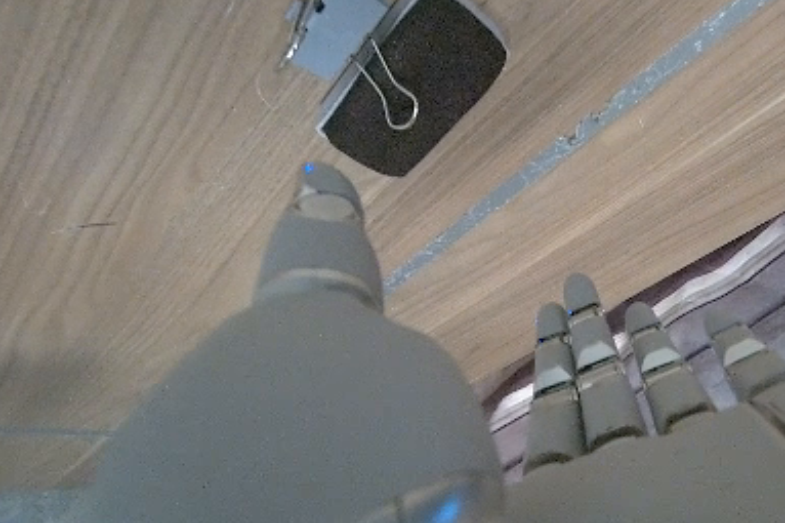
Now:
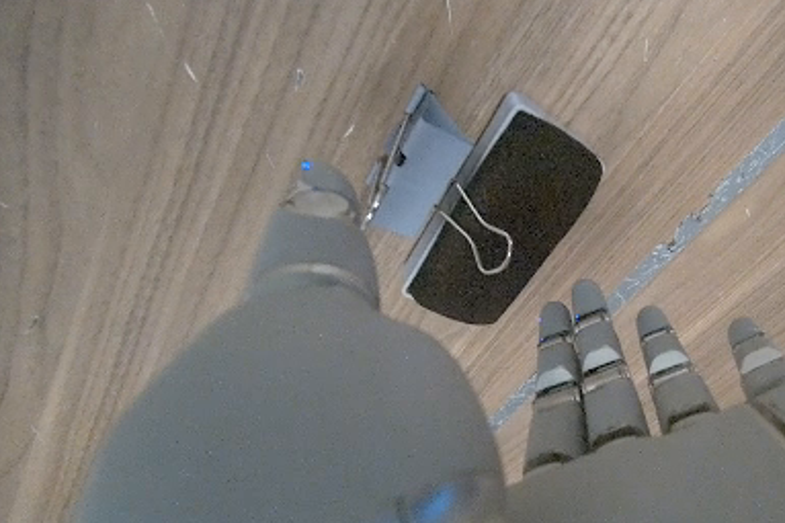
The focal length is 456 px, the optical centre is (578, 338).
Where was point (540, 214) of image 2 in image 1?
[446, 85]
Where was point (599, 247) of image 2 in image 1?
[506, 126]
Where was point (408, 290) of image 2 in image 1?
[323, 129]
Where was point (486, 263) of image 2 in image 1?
[395, 119]
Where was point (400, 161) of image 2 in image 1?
[319, 7]
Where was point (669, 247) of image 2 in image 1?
[570, 140]
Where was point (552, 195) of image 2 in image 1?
[459, 70]
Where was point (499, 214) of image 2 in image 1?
[408, 76]
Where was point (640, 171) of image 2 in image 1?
[545, 64]
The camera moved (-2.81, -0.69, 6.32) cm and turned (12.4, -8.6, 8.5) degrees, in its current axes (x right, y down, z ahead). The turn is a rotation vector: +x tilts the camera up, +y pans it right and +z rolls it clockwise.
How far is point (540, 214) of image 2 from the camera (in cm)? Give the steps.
Match in image 1: (446, 85)
Lens distortion: small, but non-square pixels can throw off triangulation
Estimated depth ≈ 22.0 cm
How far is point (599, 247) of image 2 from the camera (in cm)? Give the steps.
Match in image 1: (506, 126)
Lens distortion: small, but non-square pixels can throw off triangulation
Estimated depth ≈ 28.6 cm
